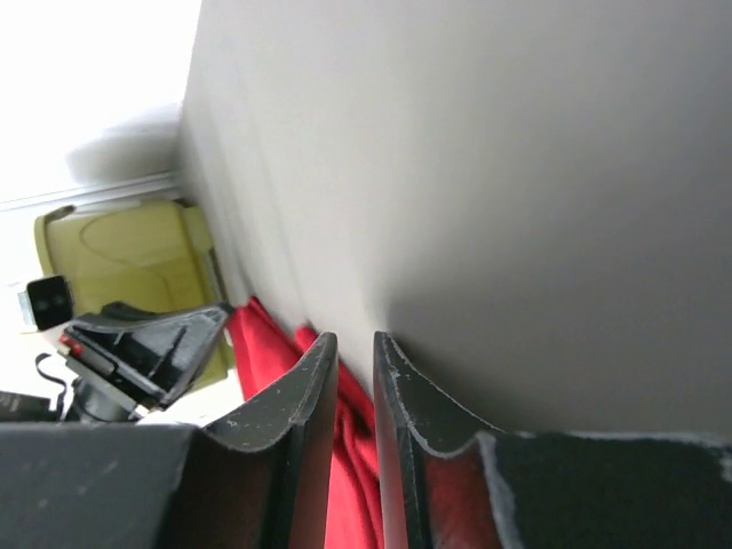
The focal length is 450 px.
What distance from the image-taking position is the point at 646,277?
6.5 centimetres

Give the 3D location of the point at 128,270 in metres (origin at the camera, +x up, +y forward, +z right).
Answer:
(0.009, 0.486, -0.259)

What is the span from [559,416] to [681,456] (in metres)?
0.062

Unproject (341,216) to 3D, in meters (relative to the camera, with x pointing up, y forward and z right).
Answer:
(0.022, 0.162, -0.009)

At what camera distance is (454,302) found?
0.369ft

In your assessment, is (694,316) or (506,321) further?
(506,321)

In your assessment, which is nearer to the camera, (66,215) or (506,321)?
(506,321)

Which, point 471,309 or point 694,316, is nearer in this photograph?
point 694,316

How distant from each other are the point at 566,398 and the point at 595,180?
0.143ft

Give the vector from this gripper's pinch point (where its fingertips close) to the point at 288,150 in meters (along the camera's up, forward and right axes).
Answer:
(0.075, 0.044, -0.030)

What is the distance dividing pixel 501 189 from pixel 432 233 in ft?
0.092

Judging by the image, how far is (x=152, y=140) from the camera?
1.825 feet

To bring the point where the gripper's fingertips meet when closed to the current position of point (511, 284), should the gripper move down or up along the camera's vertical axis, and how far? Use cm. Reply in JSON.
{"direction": "up", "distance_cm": 1.9}

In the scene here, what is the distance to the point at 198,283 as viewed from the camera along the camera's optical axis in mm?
525

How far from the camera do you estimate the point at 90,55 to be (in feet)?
1.028

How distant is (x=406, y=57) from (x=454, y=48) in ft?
0.061

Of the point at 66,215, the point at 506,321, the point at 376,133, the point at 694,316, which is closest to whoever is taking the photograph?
the point at 694,316

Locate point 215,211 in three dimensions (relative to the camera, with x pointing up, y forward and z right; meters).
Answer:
(0.064, 0.427, -0.143)

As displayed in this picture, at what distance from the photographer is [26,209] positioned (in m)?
0.742

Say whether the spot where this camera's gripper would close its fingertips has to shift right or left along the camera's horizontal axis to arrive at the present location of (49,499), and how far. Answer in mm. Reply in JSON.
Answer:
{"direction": "left", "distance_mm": 18}

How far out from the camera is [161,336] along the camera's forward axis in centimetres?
35.9

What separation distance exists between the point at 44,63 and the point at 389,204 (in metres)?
0.326

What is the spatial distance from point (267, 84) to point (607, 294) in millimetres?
171

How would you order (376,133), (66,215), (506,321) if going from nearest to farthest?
(506,321) < (376,133) < (66,215)

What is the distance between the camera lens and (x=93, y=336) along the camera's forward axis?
356 mm

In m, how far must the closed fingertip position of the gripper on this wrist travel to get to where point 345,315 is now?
0.039

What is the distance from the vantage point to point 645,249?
0.211 ft
